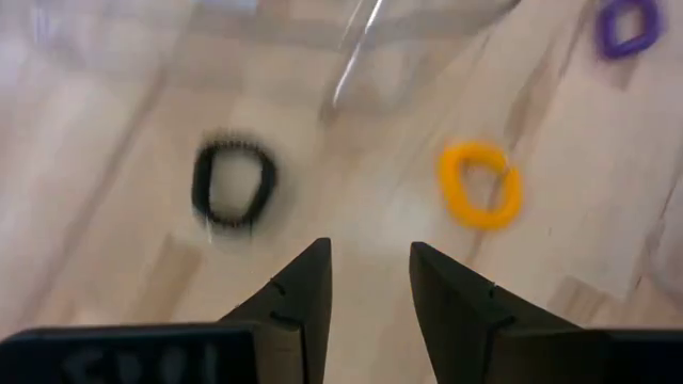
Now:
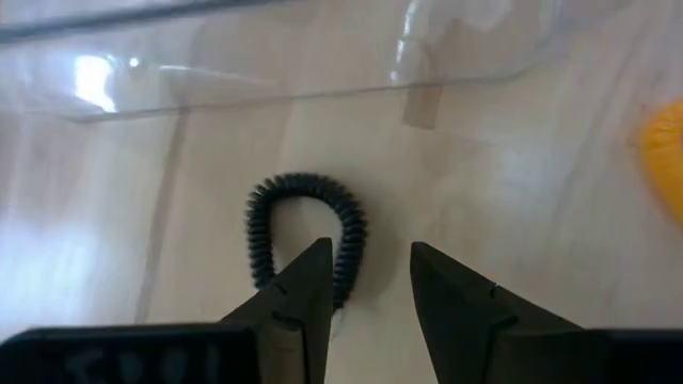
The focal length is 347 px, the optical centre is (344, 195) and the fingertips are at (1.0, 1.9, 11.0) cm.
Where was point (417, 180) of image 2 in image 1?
[316, 162]
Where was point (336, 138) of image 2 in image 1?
[270, 123]
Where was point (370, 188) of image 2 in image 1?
[285, 159]
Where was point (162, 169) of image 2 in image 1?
[129, 121]
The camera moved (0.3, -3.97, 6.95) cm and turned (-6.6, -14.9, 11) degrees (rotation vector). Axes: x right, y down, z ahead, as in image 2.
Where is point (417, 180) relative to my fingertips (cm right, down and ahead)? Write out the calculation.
Match in image 1: (316, 162)
Lens distortion: small
With the camera's turn undone = (316, 162) rotated by (6.6, 14.9, -11) degrees = (397, 118)
Disparity in y = 118 - 180 = -62 px
Pixels from centre = 118 - 195 = -77 px
Depth = (focal length × move down - pixels from centre × move ahead) / disparity = (347 × (-3.97) - (-77) × 6.95) / (-62) = (-1377.59 - (-535.15)) / (-62) = -842.44 / (-62) = 13.6 cm
Right of the camera = (x - centre x) × depth / focal length = (417 - 344) × 13.6 / 347 = 2.9 cm
Down from the camera = (y - centre y) × depth / focal length = (180 - 195) × 13.6 / 347 = -0.6 cm
From the fingertips = (right, down, depth) - fingertips = (2.9, -0.6, 13.6) - (1.0, 1.9, 11.0) = (1.9, -2.5, 2.6) cm
Between the fingers? no
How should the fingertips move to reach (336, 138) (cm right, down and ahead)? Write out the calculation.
Match in image 1: (270, 123)
Lens distortion: small
With the camera's turn undone = (270, 123) rotated by (6.6, 14.9, -11) degrees = (344, 90)
Disparity in y = 90 - 138 = -48 px
Pixels from centre = 90 - 195 = -105 px
Depth = (focal length × move down - pixels from centre × move ahead) / disparity = (347 × (-3.97) - (-105) × 6.95) / (-48) = (-1377.59 - (-729.75)) / (-48) = -647.84 / (-48) = 13.5 cm
Right of the camera = (x - centre x) × depth / focal length = (336 - 344) × 13.5 / 347 = -0.3 cm
Down from the camera = (y - centre y) × depth / focal length = (138 - 195) × 13.5 / 347 = -2.2 cm
From the fingertips = (right, down, depth) - fingertips = (-0.3, -2.2, 13.5) - (1.0, 1.9, 11.0) = (-1.3, -4.1, 2.5) cm
Between the fingers? no
